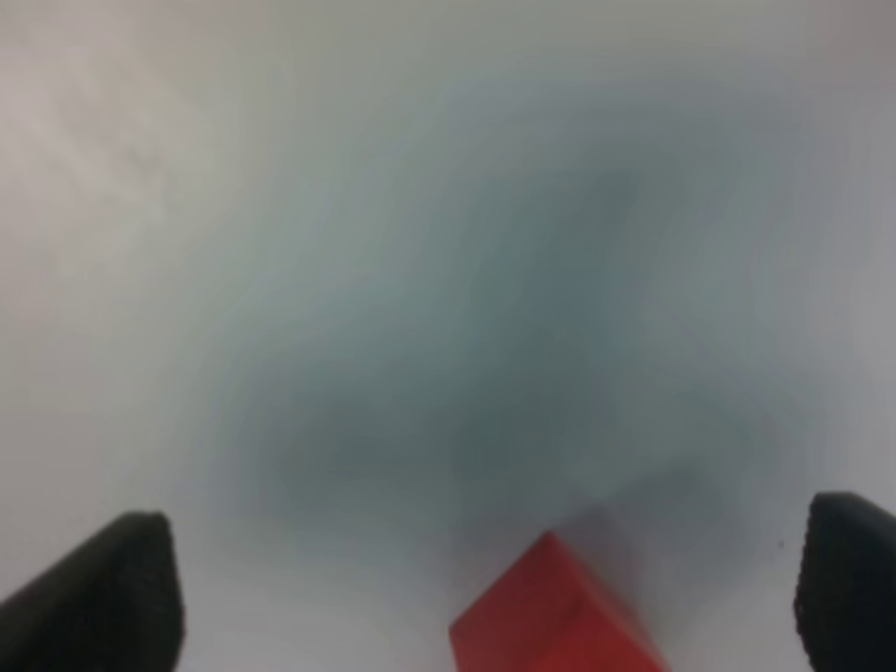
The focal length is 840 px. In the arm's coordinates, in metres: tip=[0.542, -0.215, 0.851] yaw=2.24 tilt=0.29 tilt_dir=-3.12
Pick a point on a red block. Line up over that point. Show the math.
Red block: at (559, 616)
Going straight down, the gripper lands at: (391, 398)
Gap right in the picture ≈ 0.035 m
Gap up in the picture ≈ -0.047 m
Picture right, in the arm's axes = (cos(yaw), sin(yaw)) = (cos(2.24), sin(2.24)) = (-0.620, 0.784)
Picture up, in the arm's axes = (-sin(yaw), cos(yaw)) = (-0.784, -0.620)
Move = gap right * picture right + gap up * picture up = 0.035 * (-0.620, 0.784) + (-0.047) * (-0.784, -0.620) = (0.015, 0.057) m
Target = tip + move = (0.542, -0.215) + (0.015, 0.057) = (0.557, -0.158) m
Length of the move = sqrt(0.015^2 + 0.057^2) = 0.059 m
Lined up already (within 0.02 m)? 0.059 >= 0.02, so no
